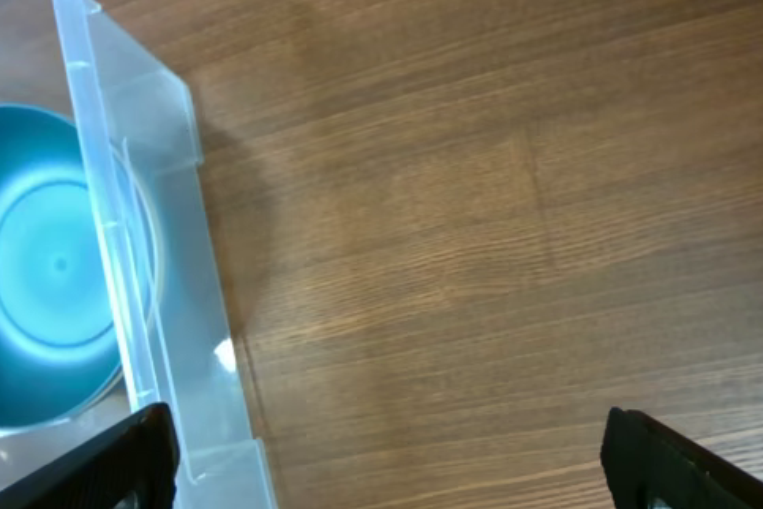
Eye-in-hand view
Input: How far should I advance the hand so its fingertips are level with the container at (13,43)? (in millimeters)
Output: 254 millimeters
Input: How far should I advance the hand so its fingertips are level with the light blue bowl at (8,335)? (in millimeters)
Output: 227 millimeters
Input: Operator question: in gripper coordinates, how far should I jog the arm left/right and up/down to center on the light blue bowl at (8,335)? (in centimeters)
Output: left 28.2 centimeters / down 14.0 centimeters
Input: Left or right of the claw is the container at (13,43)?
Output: left
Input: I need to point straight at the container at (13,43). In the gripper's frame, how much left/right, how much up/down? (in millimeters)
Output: left 236 millimeters / up 53 millimeters
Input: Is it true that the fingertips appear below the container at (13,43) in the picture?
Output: yes
